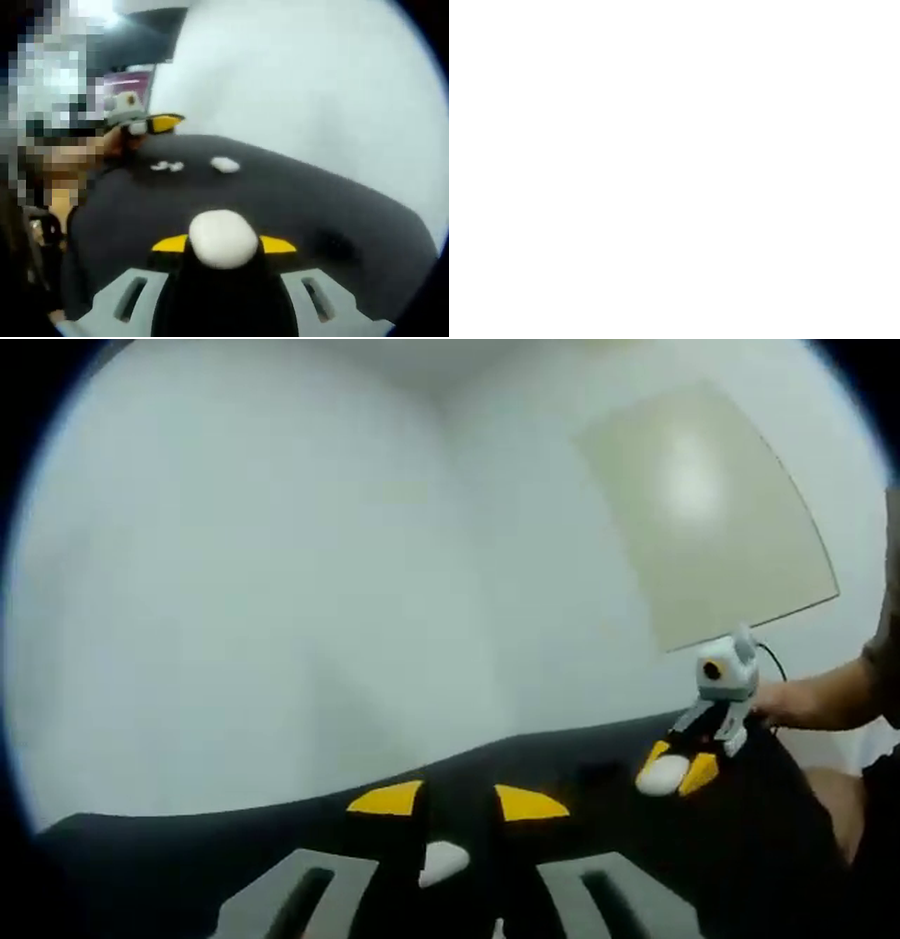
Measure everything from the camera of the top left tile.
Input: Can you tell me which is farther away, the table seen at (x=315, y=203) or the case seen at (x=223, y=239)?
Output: Of the pair the table seen at (x=315, y=203) and the case seen at (x=223, y=239), the one farther out is the table.
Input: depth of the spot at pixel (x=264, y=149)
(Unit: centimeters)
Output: The z-distance from the camera to the spot at pixel (x=264, y=149) is 66.0 centimeters.
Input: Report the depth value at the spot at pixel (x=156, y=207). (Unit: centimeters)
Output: The camera sees the spot at pixel (x=156, y=207) at a depth of 16.5 centimeters.
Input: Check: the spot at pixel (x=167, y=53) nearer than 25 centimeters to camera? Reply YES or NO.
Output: NO
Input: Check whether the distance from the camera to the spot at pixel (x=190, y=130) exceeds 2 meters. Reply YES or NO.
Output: NO
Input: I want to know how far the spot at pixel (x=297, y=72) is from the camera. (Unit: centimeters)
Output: The z-distance from the camera to the spot at pixel (x=297, y=72) is 48.8 centimeters.
